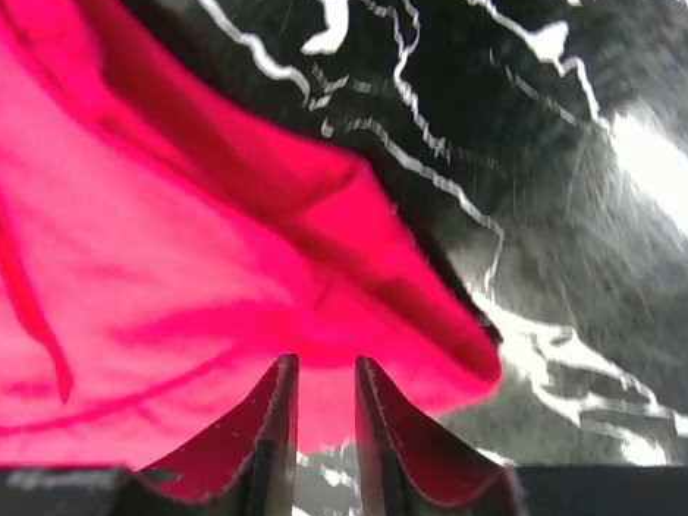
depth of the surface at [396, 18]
5.4 in
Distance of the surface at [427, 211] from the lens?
6.2 in
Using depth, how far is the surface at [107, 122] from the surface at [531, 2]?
4.2 in
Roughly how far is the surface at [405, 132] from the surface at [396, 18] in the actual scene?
1.1 in
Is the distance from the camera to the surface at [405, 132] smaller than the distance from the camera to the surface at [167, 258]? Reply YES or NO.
YES
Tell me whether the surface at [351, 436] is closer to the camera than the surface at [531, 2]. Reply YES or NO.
NO
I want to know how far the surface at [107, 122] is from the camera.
6.0 in
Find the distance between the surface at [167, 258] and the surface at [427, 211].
3.1 in
